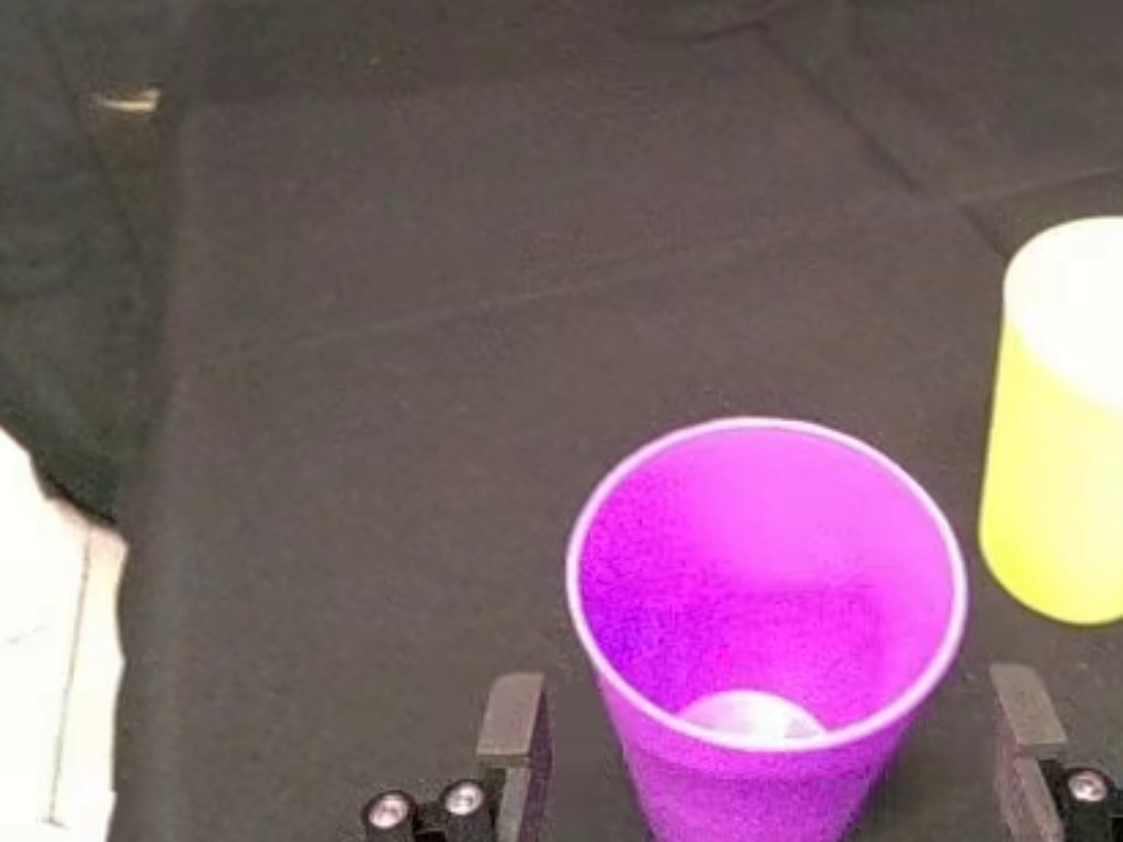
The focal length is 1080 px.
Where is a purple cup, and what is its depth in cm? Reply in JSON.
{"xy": [760, 575], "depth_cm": 21.7}
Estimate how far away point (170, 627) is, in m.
0.258
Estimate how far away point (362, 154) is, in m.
0.400
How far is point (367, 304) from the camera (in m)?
0.341
